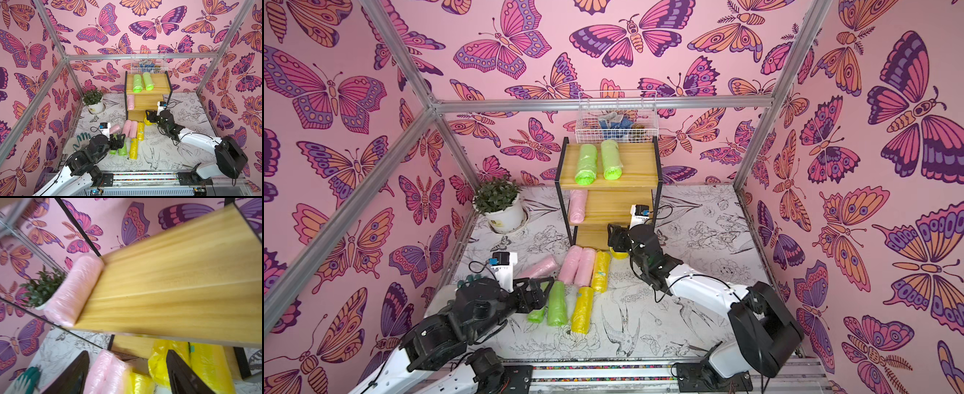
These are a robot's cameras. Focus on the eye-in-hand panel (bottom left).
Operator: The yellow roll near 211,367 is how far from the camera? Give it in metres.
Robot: Approximately 0.175 m
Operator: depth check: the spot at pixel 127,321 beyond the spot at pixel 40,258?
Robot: No
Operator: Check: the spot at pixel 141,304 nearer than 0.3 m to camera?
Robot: Yes
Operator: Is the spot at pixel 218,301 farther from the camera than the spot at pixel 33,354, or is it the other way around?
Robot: The spot at pixel 33,354
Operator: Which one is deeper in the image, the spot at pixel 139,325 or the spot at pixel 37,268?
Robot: The spot at pixel 37,268
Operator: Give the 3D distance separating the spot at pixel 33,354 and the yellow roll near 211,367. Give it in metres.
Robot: Approximately 0.739 m
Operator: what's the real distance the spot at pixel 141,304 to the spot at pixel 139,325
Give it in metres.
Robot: Approximately 0.027 m
